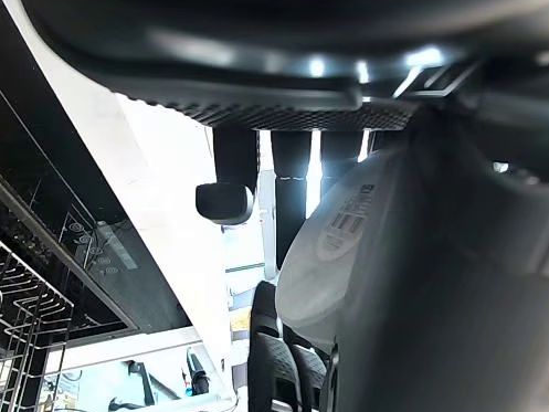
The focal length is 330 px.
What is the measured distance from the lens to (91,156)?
316 mm

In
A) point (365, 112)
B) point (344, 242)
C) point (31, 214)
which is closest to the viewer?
point (365, 112)

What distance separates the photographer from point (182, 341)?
0.730 meters

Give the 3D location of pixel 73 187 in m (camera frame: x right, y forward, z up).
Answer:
(-0.199, 0.346, 0.019)

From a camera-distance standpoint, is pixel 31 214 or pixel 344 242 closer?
pixel 344 242

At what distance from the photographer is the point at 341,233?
0.094m

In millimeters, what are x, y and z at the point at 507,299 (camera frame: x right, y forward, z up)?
(34, 47, -14)

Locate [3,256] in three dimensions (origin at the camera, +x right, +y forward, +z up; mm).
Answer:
(-354, 464, -66)

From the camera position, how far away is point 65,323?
24.48 inches

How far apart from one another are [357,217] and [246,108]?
0.043 metres

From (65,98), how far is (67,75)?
0.060 feet

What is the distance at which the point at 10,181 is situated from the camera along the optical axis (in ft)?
1.092

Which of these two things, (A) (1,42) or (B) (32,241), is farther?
(B) (32,241)

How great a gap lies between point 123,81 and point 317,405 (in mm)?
150

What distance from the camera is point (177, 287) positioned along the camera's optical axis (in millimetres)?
482

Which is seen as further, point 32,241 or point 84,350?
point 84,350

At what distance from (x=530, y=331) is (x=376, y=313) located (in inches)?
0.95

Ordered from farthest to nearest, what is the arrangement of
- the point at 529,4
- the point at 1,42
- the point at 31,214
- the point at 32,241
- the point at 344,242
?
the point at 32,241, the point at 31,214, the point at 1,42, the point at 344,242, the point at 529,4

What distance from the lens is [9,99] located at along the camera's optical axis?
0.269 metres

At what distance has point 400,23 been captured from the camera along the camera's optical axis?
0.043 m

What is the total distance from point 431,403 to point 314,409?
0.114 m

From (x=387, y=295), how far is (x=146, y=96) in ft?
0.188

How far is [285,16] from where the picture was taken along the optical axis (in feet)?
0.148
